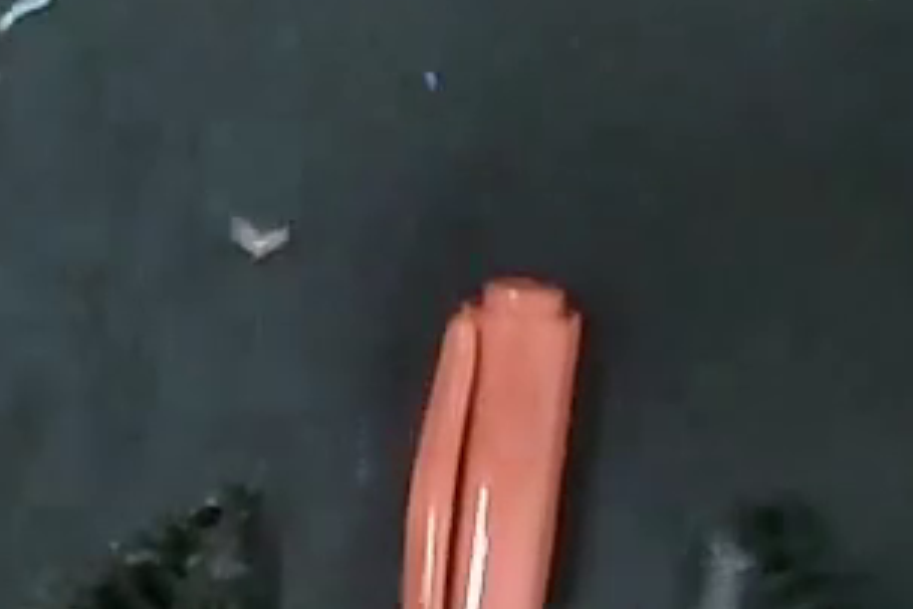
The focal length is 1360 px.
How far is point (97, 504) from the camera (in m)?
0.14
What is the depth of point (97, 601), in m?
0.11
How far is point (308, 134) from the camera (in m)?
0.13
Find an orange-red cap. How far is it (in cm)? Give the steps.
Position in the image: (480, 526)
Endpoints: (415, 481), (558, 499)
Size in pixels = √((558 − 415)² + (499 − 481)²) = 144 px
True size ≈ 1.5 cm
Depth = focal length × true size ÷ size in pixels = 1360 × 1.5 ÷ 144 = 14.2 cm
